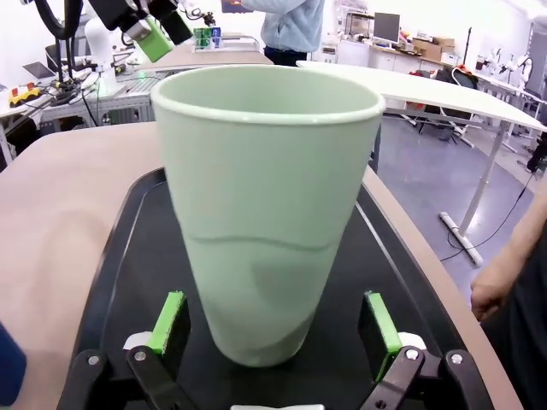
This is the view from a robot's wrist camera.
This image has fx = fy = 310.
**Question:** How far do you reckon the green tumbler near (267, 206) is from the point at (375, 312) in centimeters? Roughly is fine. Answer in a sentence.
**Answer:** The real-world distance between the green tumbler near (267, 206) and the point at (375, 312) is approximately 6 cm.

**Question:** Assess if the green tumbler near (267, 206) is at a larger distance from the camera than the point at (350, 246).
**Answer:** no

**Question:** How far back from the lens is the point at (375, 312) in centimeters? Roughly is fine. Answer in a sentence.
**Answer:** The distance between the lens and the point at (375, 312) is 11 cm.

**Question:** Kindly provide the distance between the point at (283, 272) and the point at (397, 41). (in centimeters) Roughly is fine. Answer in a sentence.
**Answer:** In the real scene, the point at (283, 272) and the point at (397, 41) are separated by 362 cm, point to point.

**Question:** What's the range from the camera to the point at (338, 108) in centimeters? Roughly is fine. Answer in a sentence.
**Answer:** Looking through the camera, the point at (338, 108) is about 14 cm away.

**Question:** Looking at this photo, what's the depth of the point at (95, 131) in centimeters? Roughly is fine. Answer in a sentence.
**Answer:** The camera sees the point at (95, 131) at a depth of 50 cm.

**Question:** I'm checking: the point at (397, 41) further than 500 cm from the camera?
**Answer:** no

